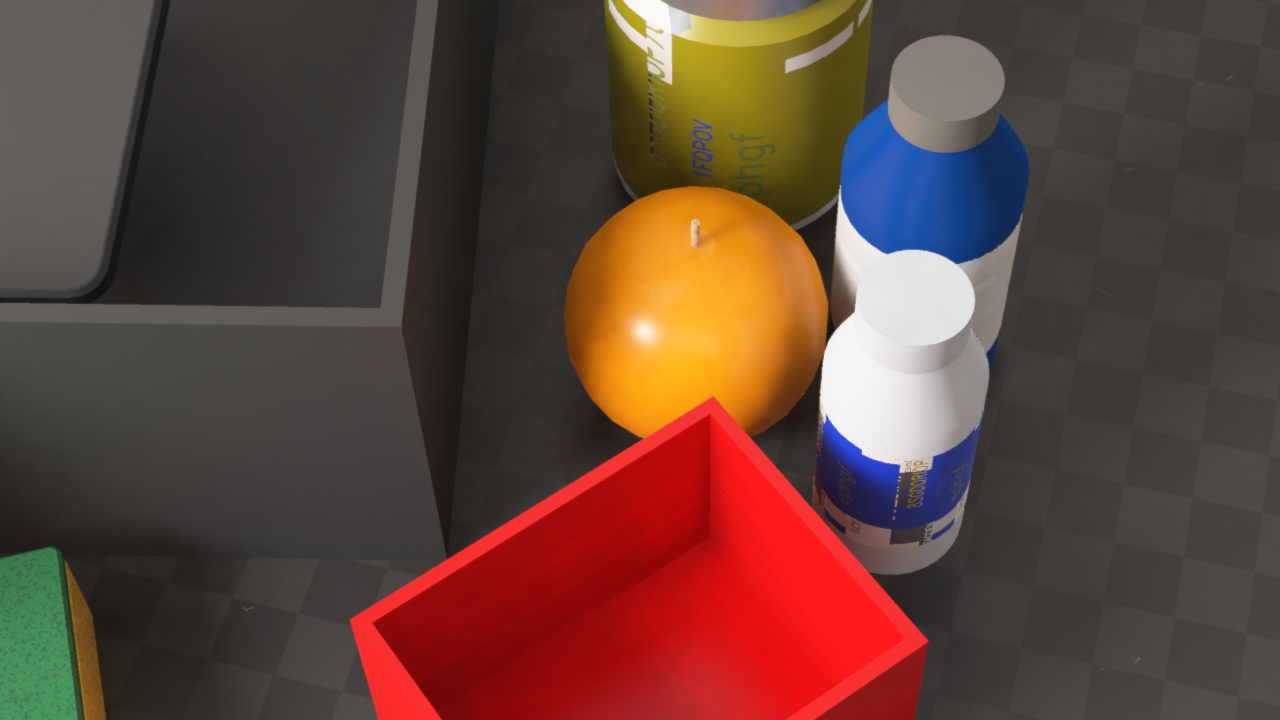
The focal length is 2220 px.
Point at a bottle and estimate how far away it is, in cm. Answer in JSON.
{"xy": [935, 178], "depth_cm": 59.8}
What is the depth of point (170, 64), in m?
0.756
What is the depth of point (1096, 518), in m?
0.653
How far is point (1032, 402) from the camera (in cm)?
67.6
